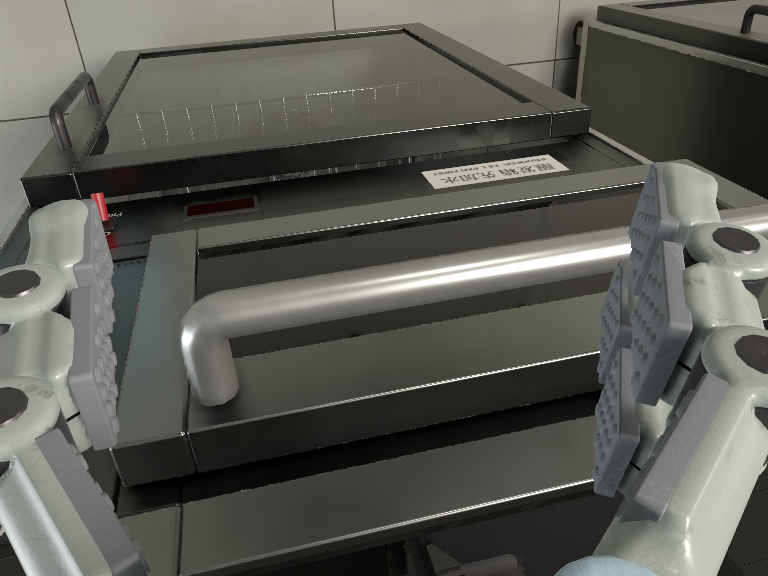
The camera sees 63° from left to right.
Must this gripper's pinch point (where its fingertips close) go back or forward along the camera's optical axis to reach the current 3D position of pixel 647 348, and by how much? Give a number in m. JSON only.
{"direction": "back", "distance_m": 0.046}

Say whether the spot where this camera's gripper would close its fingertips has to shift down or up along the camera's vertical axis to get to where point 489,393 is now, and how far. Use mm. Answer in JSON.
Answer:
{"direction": "down", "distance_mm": 73}

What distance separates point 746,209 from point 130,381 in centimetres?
38.6

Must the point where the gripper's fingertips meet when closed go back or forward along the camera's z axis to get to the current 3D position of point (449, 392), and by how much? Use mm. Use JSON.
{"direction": "forward", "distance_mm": 216}

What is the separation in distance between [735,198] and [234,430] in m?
0.464

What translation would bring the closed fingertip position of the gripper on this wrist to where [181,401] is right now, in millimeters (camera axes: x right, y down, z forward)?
(-111, 75, 209)

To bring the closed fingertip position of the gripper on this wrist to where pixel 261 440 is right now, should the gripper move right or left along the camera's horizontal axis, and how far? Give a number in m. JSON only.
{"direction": "left", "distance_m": 0.064}

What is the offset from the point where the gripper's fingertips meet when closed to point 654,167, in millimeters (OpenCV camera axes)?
(61, -14, -13)

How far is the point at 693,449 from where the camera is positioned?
0.075 m

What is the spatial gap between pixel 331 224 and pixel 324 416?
0.766 feet

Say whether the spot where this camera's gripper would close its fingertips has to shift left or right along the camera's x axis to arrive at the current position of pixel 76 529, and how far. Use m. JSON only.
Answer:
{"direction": "left", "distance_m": 0.034}

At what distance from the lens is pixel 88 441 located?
0.106 meters

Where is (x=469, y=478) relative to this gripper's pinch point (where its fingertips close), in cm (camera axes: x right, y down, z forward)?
(4.4, 10.1, 15.0)

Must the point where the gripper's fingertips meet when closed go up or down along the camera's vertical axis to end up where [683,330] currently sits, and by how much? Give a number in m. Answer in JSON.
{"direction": "down", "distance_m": 0.017}

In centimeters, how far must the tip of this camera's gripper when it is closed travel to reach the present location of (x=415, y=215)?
41.1

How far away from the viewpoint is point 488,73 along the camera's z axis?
3.222 ft

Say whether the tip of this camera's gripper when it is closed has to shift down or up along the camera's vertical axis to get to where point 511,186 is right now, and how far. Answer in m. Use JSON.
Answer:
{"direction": "up", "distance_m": 0.085}

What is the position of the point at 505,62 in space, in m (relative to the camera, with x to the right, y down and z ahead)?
(0.328, -0.609, 1.695)

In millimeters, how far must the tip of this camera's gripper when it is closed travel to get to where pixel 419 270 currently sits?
200

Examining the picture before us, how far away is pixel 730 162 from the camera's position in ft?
3.859
